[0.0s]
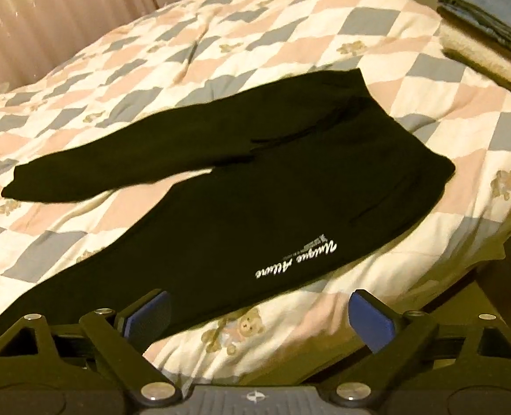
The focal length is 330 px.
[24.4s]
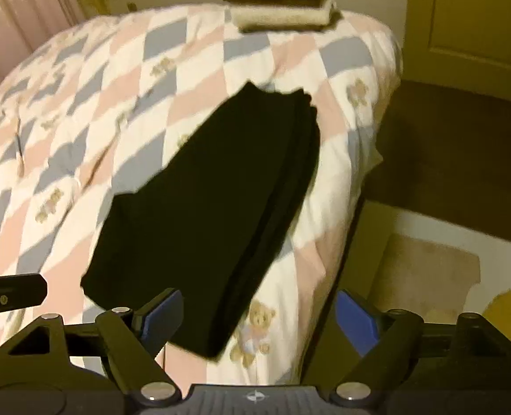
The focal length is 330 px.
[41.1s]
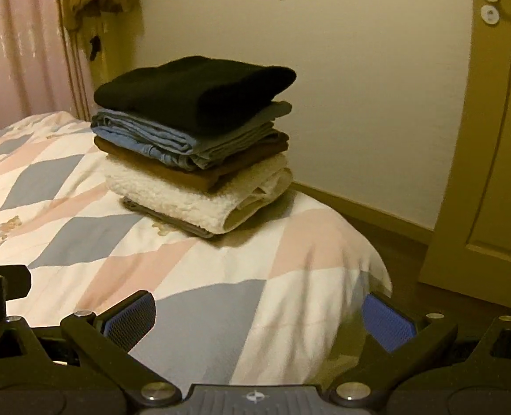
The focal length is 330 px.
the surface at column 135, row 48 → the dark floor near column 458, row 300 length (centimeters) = 223
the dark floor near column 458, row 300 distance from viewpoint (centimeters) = 102
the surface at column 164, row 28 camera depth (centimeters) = 167
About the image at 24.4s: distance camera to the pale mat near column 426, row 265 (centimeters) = 95
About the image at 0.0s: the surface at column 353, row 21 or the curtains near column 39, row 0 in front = surface at column 353, row 21
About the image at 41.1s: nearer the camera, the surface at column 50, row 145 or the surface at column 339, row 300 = surface at column 339, row 300
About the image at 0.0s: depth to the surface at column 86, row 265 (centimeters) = 47
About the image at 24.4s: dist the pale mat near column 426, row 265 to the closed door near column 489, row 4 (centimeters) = 120
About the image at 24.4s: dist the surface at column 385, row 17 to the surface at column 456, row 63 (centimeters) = 46
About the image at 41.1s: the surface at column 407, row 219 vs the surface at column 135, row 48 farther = surface at column 135, row 48
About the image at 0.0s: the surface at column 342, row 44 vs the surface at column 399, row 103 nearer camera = surface at column 399, row 103
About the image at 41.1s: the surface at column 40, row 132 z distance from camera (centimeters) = 92
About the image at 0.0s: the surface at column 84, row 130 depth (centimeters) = 80
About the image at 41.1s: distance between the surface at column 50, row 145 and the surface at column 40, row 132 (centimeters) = 38
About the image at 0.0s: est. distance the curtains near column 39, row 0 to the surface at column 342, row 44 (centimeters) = 176
